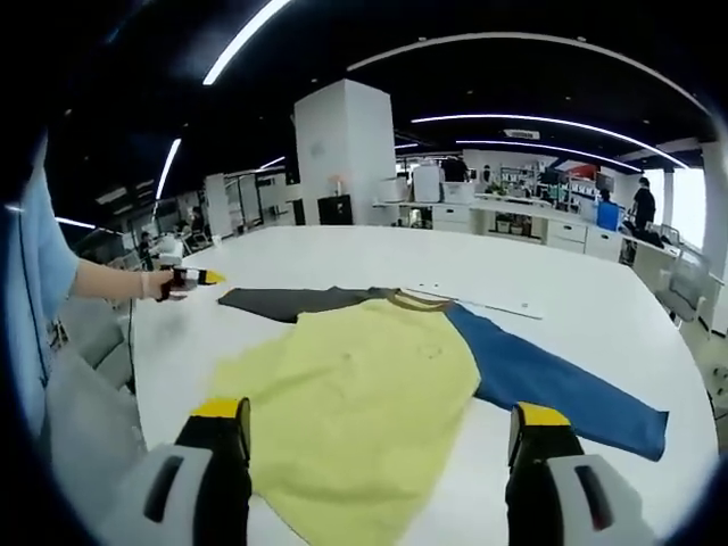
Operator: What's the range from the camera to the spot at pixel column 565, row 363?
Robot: 0.250 m
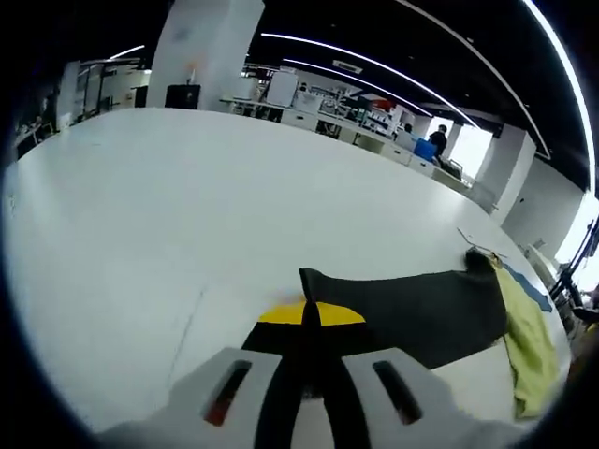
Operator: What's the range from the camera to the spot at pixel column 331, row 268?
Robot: 0.192 m
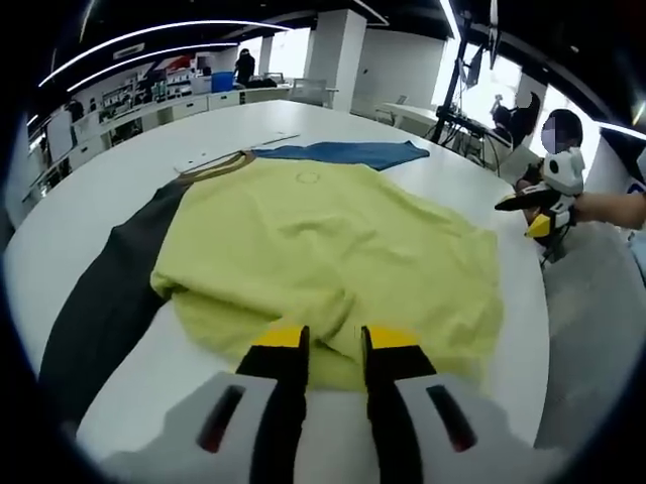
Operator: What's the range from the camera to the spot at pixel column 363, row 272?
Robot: 0.179 m
